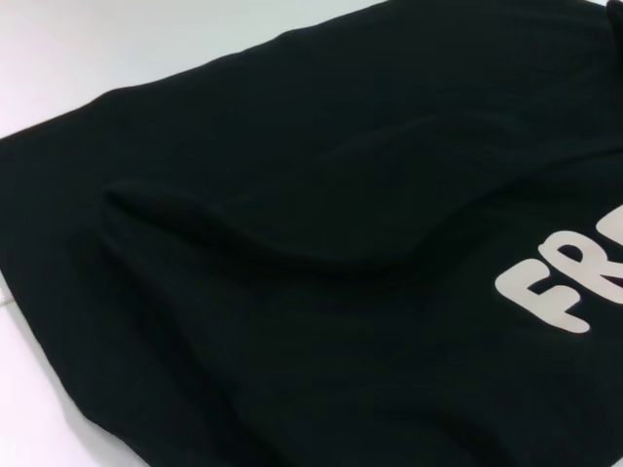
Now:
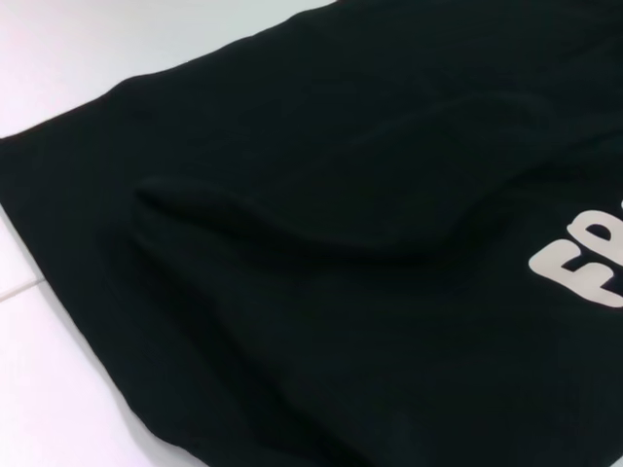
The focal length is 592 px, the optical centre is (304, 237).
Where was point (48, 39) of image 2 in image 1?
[37, 48]
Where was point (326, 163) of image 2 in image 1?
[309, 179]
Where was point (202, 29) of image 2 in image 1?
[193, 43]
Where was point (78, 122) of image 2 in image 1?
[60, 130]
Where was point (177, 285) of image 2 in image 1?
[147, 298]
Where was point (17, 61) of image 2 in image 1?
[4, 69]
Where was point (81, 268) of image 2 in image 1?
[49, 277]
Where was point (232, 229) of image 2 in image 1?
[208, 242]
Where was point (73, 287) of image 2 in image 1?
[39, 297]
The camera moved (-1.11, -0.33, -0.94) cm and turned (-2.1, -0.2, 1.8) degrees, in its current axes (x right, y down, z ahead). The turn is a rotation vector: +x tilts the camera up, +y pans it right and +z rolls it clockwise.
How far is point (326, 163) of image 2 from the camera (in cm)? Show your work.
Same point in image 1: (309, 179)
Lens distortion: small
With the camera's turn undone = (309, 179) rotated by (2.1, 0.2, -1.8) degrees = (309, 157)
Parallax in x = 309 - 326 = -17 px
Pixels from centre = 309 - 304 = 5 px
Depth = (focal length × move right - pixels from centre × move ahead) / parallax = (592 × (-1.11) - 5 × (-0.94)) / (-17) = (-657.12 - (-4.7)) / (-17) = -652.42 / (-17) = 38.4 cm
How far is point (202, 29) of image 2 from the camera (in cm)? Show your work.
Same point in image 1: (193, 43)
Lens distortion: small
With the camera's turn undone = (193, 43) rotated by (2.1, 0.2, -1.8) degrees = (187, 22)
Parallax in x = 187 - 202 = -15 px
Pixels from centre = 187 - 304 = -117 px
Depth = (focal length × move right - pixels from centre × move ahead) / parallax = (592 × (-1.11) - (-117) × (-0.94)) / (-15) = (-657.12 - 109.98) / (-15) = -767.1 / (-15) = 51.1 cm
